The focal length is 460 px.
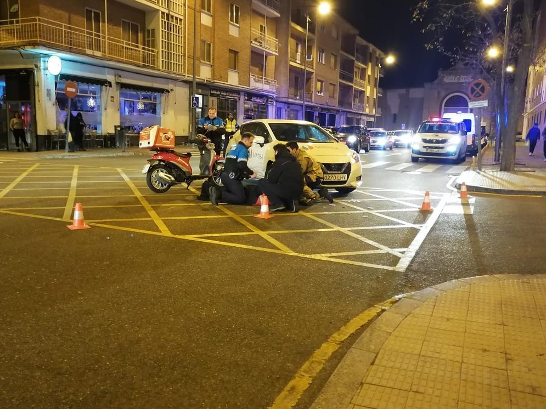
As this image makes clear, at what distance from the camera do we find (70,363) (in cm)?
320

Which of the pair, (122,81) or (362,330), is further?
(122,81)

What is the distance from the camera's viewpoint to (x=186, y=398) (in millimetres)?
2851

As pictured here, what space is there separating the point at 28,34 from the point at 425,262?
21.7 m

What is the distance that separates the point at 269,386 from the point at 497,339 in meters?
1.83

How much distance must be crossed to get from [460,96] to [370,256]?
2833 inches

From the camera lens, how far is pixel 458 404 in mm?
2728

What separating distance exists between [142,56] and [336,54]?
107 feet

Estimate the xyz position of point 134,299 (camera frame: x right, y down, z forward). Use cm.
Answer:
(-134, 92, 438)

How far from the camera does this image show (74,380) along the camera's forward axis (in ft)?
9.84

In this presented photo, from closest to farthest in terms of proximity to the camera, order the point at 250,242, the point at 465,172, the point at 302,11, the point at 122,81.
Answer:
the point at 250,242
the point at 465,172
the point at 122,81
the point at 302,11

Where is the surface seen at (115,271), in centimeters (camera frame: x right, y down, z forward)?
(-180, 76, 517)

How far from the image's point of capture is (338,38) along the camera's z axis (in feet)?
177

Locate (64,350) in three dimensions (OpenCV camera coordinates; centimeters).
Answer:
(-156, 109, 337)

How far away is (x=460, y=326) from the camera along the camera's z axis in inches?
150

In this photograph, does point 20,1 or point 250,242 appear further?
point 20,1

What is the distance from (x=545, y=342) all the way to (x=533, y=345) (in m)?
0.13

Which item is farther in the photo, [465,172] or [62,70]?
[62,70]

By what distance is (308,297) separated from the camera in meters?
4.56

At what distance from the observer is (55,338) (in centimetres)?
356

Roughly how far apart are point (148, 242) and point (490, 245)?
4.95 metres

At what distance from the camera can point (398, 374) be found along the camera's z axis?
305 cm

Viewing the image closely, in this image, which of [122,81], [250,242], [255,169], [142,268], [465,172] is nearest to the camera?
[142,268]
